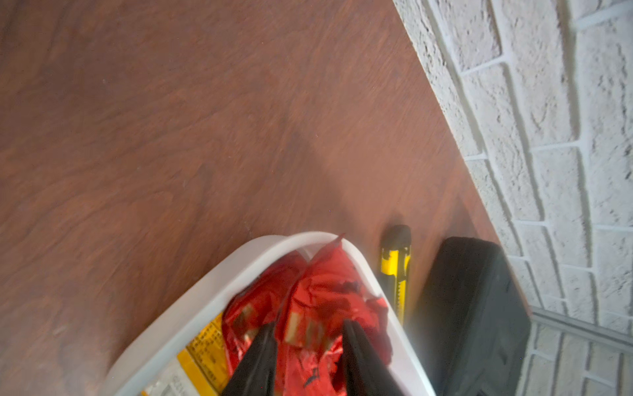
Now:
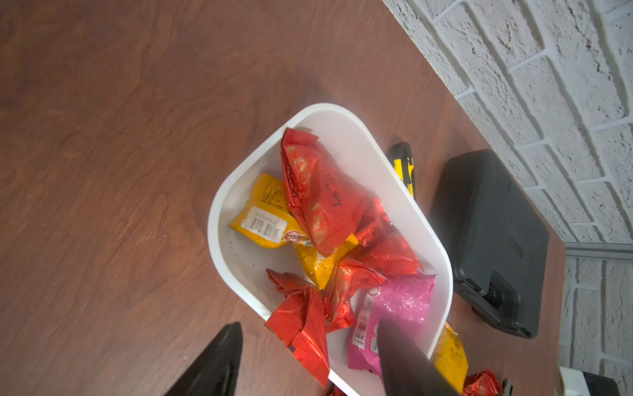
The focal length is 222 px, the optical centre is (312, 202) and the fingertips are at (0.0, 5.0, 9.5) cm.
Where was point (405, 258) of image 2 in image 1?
out of view
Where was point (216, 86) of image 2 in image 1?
[136, 148]
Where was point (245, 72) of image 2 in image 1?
[194, 125]
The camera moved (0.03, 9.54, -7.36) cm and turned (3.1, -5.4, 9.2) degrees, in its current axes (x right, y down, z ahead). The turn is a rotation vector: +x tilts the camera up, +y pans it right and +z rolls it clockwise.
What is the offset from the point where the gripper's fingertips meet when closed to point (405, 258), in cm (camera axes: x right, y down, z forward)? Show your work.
Same point in image 1: out of view, so can't triangulate
Estimated depth ≈ 20.4 cm
Right of the camera ≈ 8.6 cm
Down from the camera ≈ 4.8 cm
From the fingertips = (right, down, depth) - fingertips = (8.6, 4.8, 20.4) - (0.0, 5.0, 9.5) = (8.6, -0.2, 10.9) cm
Between the fingers? no
